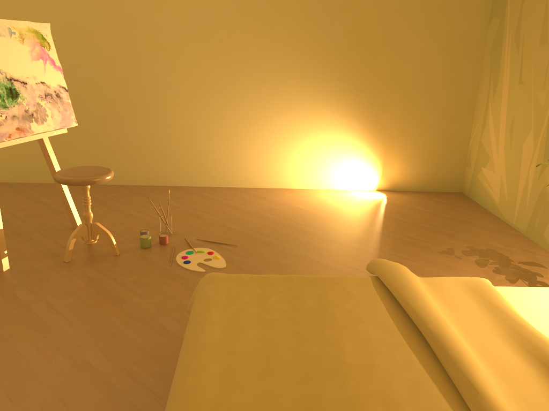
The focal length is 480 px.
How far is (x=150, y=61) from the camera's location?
4.36 metres

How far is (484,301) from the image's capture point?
1772 mm

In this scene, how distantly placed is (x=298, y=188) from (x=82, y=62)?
7.65 ft

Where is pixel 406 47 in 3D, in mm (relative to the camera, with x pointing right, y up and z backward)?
(1223, 1466, -4401)

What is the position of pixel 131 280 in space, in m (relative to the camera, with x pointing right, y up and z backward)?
(-0.84, -0.44, -2.78)

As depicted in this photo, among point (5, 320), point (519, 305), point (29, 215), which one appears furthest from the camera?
point (29, 215)

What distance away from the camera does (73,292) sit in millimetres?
2617

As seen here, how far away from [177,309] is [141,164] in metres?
2.49

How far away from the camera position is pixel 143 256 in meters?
3.10

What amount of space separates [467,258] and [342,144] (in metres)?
1.82

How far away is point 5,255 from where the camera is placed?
2854 mm

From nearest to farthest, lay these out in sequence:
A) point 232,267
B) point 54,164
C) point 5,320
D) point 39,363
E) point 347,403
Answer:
point 347,403, point 39,363, point 5,320, point 232,267, point 54,164

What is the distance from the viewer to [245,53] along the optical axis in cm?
437

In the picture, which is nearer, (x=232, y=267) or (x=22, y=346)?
(x=22, y=346)

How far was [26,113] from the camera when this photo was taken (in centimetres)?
303

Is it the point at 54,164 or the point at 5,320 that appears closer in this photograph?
the point at 5,320

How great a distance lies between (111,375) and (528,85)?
3577mm

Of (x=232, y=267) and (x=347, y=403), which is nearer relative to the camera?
(x=347, y=403)

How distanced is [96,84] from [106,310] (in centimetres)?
268

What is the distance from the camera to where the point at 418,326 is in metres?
1.55

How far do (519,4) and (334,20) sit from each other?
4.98 ft

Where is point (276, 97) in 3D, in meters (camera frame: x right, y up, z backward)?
(0.02, 1.02, -4.50)

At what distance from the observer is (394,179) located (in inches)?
189
